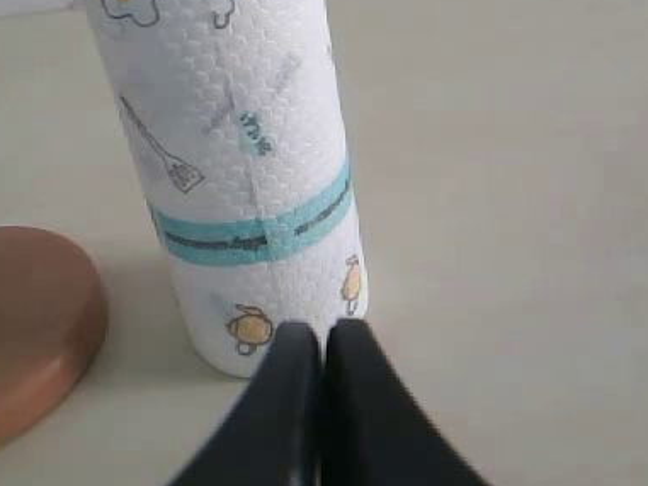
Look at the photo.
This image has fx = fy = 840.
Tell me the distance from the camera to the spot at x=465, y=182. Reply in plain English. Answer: From where the picture was taken, the spot at x=465, y=182 is about 43.6cm away.
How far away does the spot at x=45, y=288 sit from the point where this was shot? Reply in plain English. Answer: The distance from the camera to the spot at x=45, y=288 is 38.6cm.
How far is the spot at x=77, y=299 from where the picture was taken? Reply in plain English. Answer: The camera is separated from the spot at x=77, y=299 by 37.8cm.
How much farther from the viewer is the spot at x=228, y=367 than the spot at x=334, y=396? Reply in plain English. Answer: The spot at x=228, y=367 sits deeper in the scene than the spot at x=334, y=396, by 25.6cm.
